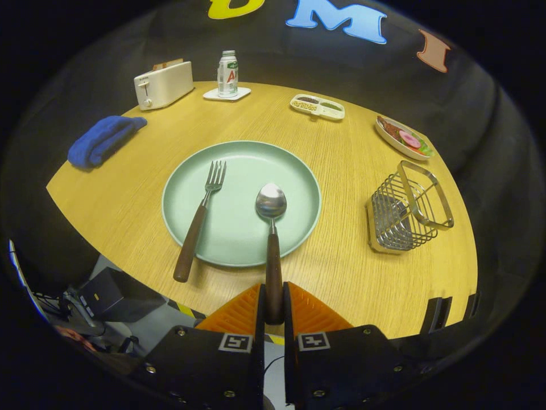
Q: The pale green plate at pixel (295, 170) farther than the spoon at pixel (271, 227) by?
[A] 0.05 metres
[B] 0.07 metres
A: B
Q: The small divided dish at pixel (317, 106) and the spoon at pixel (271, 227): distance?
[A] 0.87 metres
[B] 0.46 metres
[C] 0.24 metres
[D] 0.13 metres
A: B
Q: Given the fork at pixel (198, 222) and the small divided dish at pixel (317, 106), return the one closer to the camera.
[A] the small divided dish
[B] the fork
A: B
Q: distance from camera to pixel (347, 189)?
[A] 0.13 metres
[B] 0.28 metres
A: B
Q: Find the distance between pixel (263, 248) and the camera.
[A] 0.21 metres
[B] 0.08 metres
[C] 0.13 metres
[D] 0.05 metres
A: A
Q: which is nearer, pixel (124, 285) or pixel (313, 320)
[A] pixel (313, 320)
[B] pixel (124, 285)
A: A
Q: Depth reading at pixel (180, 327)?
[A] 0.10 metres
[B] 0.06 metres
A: B
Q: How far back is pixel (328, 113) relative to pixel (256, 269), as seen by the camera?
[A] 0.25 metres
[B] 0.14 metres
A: A
